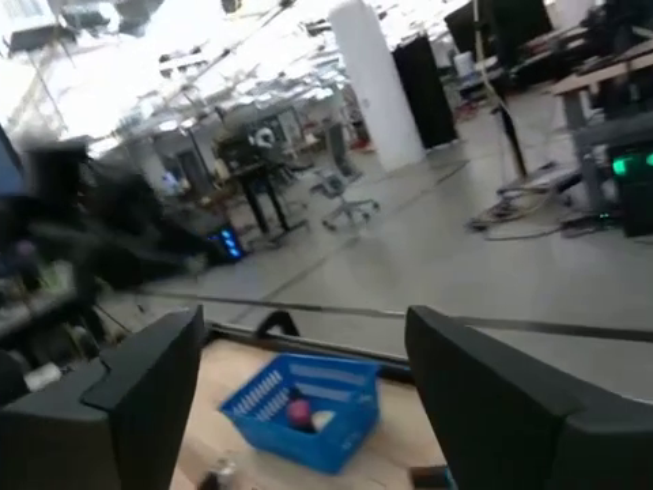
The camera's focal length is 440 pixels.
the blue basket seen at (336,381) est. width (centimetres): 16.6
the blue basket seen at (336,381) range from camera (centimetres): 50.1
